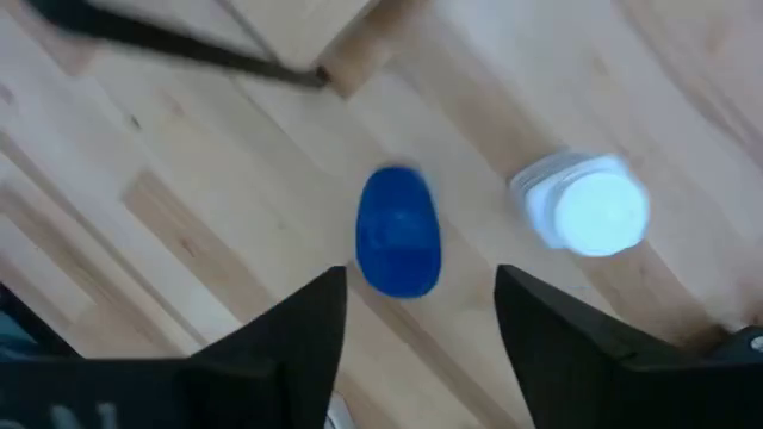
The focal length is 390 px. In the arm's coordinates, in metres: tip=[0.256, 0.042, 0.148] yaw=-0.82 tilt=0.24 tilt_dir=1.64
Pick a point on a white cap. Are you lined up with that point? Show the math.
White cap: pixel (600, 207)
Where the gripper would land: (448, 195)
Gap right in the picture ≈ 0.069 m
Gap up in the picture ≈ 0.009 m (measured parallel to the ground, though from here the point appears below the landing spot)
Picture right, in the arm's axes = (cos(yaw), sin(yaw)) = (cos(-0.82), sin(-0.82)) = (0.682, -0.731)
Picture up, in the arm's axes = (-sin(yaw), cos(yaw)) = (0.731, 0.682)
Move = gap right × picture right + gap up × picture up = 0.069 × (0.682, -0.731) + 0.009 × (0.731, 0.682) = (0.054, -0.044) m
Target = tip + move = (0.256, 0.042) + (0.054, -0.044) = (0.310, -0.002) m
Length of the move = √(0.054² + (-0.044)²) = 0.070 m
Lined up (within 0.02 m)? 0.070 ≥ 0.02, so no
